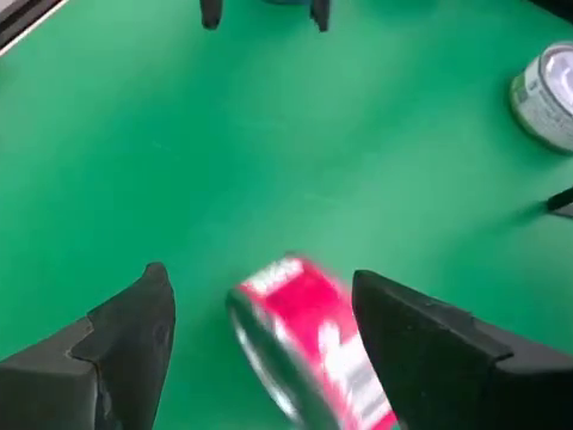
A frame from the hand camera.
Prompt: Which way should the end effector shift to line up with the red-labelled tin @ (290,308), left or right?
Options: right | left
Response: right

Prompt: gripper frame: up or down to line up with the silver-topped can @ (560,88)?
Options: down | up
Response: up

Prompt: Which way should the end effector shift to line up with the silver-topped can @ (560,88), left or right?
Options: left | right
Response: right

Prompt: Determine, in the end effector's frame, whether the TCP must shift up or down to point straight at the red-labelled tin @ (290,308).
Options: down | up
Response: down

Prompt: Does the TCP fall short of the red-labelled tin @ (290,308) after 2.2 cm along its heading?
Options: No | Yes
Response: Yes

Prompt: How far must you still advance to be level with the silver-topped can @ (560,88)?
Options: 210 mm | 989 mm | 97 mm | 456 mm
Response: 210 mm

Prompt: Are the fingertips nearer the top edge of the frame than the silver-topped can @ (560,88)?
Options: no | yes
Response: no

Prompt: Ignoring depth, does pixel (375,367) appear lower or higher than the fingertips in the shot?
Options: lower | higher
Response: lower

